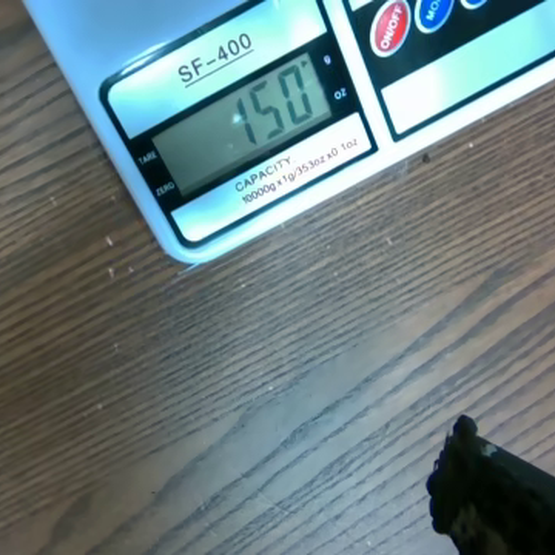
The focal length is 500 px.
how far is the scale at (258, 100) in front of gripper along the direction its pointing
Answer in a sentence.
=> Moving straight along its axis, the tool tip reaches the level of the scale after 8.4 cm.
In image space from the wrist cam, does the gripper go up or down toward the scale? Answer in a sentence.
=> In the wrist camera image, pointing straight at the scale requires the gripper to move up.
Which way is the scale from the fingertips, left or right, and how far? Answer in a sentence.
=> The side-to-side move that centers the gripper on the scale is 1.5 cm right.
